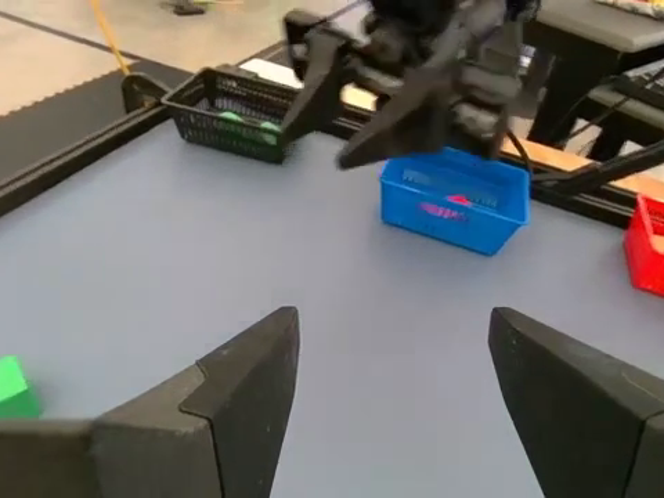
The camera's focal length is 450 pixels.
> depth check: the point at (238,234) vs the point at (578,31), which is farther
[A] the point at (238,234)
[B] the point at (578,31)
[B]
> Depth reading at the point at (159,257)?
[A] 21.8 cm
[B] 40.3 cm
[B]
> Has the point at (595,39) got more than 40 cm of space between it and the camera?
[A] No
[B] Yes
[B]
